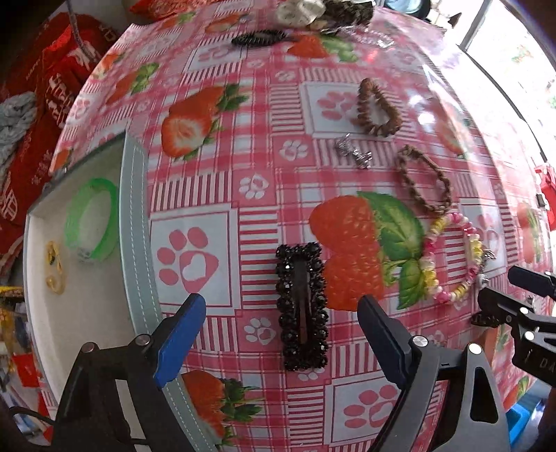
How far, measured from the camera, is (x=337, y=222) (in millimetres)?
137

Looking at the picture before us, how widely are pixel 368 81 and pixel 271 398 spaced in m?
0.256

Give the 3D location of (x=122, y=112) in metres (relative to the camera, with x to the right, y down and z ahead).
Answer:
(-0.189, -0.150, 0.171)

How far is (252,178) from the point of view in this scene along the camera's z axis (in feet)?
0.474

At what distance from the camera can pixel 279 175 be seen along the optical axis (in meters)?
0.144

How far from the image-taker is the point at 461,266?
0.126 m

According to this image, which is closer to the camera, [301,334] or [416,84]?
[301,334]

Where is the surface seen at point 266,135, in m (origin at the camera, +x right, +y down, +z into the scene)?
(-0.010, -0.078, 0.151)

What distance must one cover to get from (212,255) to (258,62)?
204 mm

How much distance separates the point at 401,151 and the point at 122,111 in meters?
0.303

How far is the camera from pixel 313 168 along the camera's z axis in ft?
0.474

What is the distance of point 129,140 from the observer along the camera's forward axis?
0.399 ft

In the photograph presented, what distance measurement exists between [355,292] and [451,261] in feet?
0.287

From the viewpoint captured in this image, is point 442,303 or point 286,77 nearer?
point 442,303

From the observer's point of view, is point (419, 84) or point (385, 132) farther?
point (419, 84)

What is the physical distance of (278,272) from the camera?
12.7cm

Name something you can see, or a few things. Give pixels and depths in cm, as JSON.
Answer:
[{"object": "black beaded hair clip", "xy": [302, 306], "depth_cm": 12.0}, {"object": "worktop", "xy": [244, 114], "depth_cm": 15.6}]

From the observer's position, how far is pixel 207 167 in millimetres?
148
